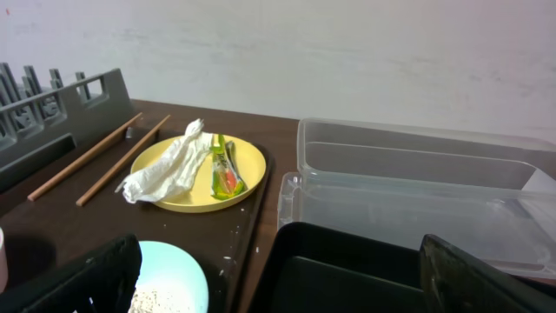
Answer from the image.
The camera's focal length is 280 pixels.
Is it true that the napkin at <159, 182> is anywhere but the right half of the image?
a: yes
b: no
a
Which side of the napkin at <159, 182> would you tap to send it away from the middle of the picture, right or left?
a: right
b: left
a
